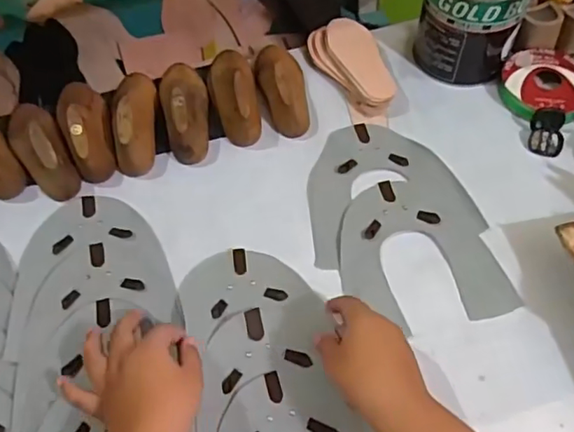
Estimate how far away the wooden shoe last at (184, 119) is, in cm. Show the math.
Edge pixels: (178, 63), (194, 163)
Actual size ≈ 11.1 cm
Size in the image = √((194 - 178)² + (163 - 63)²) = 101 px
Focal length ≈ 560 px
Depth = focal length · actual size / size in the image = 560 · 11.1 / 101 = 61.5 cm
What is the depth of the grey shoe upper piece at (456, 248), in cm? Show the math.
Edge pixels: (341, 285), (513, 286)
Actual size ≈ 16.3 cm
Size in the image = √((513 - 341)² + (286 - 285)²) = 172 px
Depth = focal length · actual size / size in the image = 560 · 16.3 / 172 = 53.1 cm
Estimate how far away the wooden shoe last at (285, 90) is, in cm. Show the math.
Edge pixels: (268, 45), (302, 135)
Actual size ≈ 10.7 cm
Size in the image = √((302 - 268)² + (135 - 45)²) = 96 px
Depth = focal length · actual size / size in the image = 560 · 10.7 / 96 = 62.4 cm
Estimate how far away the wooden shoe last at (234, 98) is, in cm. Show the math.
Edge pixels: (226, 50), (242, 147)
Actual size ≈ 10.9 cm
Size in the image = √((242 - 226)² + (147 - 50)²) = 98 px
Depth = focal length · actual size / size in the image = 560 · 10.9 / 98 = 62.3 cm
